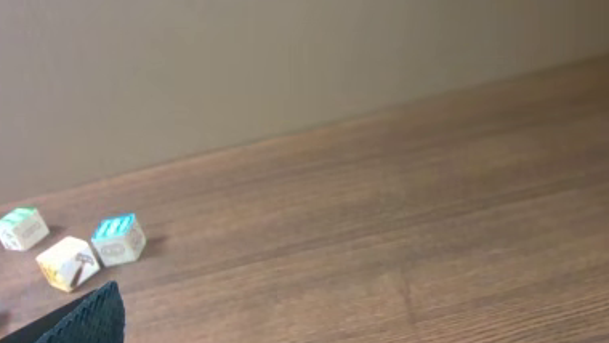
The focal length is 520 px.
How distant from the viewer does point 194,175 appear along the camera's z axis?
0.601m

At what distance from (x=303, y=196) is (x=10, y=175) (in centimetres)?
36.9

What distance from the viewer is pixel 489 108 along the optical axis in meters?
0.569

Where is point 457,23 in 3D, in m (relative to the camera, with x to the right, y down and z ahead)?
(0.185, -0.179, 0.596)

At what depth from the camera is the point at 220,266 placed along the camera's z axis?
444mm

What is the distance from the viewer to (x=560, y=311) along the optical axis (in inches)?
12.21

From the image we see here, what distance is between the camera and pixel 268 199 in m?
0.518

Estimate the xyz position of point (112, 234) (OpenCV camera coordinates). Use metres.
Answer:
(-0.160, 0.052, 0.474)

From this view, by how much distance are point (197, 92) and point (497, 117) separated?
1.120ft

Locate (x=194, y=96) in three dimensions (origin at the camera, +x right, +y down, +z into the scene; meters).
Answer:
(-0.124, -0.088, 0.619)

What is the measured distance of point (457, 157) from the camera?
1.618 ft

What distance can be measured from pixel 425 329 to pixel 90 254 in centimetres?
29.6

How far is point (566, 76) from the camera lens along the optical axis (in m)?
0.591

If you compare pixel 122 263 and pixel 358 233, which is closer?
pixel 358 233

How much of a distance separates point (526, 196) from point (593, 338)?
0.148m

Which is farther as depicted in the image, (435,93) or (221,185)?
(435,93)

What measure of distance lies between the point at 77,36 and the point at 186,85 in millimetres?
121

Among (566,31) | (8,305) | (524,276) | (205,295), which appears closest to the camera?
(524,276)

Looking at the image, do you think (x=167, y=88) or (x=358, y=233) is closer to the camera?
(x=358, y=233)

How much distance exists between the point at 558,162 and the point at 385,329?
23.0 centimetres

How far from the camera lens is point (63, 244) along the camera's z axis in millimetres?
479

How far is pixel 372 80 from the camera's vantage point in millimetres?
624

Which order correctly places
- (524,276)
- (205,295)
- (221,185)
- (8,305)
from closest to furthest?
(524,276) → (205,295) → (8,305) → (221,185)
